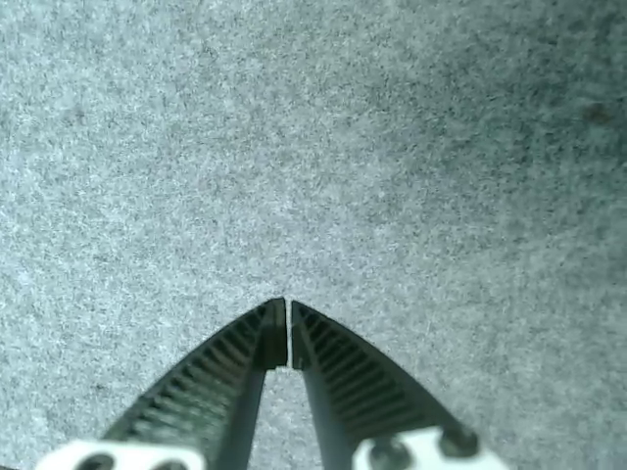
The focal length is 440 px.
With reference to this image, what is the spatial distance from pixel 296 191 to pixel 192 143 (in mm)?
60

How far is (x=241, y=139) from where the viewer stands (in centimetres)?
22.2

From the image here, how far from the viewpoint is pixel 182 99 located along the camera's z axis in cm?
22.5

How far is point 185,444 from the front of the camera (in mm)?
78

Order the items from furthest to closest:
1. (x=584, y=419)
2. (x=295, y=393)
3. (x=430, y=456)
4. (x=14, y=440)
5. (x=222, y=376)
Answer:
(x=14, y=440), (x=295, y=393), (x=584, y=419), (x=222, y=376), (x=430, y=456)

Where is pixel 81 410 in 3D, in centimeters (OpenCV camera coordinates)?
(-14.4, 11.0, 27.8)

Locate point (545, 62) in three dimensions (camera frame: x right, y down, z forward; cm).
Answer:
(9.8, -7.3, 18.5)

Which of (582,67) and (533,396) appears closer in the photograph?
(582,67)

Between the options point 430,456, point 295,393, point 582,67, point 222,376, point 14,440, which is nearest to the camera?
point 430,456

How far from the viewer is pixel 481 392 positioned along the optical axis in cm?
21.7

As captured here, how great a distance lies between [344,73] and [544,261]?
4.91 inches

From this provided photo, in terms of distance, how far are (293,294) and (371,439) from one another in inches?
6.03

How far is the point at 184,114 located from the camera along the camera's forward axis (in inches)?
8.91

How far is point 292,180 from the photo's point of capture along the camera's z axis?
0.720 feet

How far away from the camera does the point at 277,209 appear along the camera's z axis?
8.82 inches

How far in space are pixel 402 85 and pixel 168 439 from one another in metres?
0.172

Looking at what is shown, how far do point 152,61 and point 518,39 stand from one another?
0.172 m

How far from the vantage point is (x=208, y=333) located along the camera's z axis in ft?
0.813

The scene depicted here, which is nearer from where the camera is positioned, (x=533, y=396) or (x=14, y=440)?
(x=533, y=396)

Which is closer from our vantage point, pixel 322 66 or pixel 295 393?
pixel 322 66

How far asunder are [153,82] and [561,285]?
0.721 ft

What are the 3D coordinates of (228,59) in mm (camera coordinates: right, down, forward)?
(-40, -86, 216)

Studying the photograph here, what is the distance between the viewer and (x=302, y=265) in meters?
0.226
